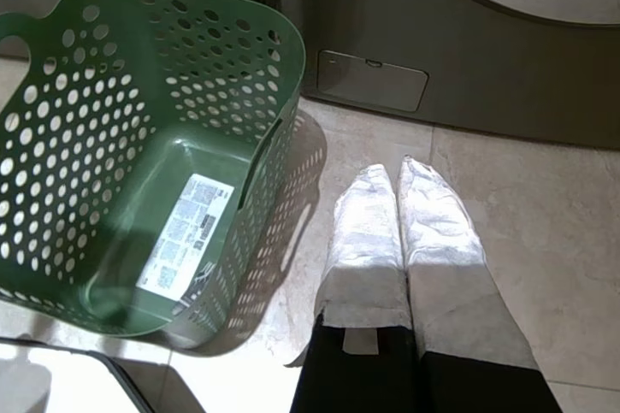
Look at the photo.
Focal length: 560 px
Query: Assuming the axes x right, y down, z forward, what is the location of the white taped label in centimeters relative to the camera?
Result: (-24.7, 6.0, 83.6)
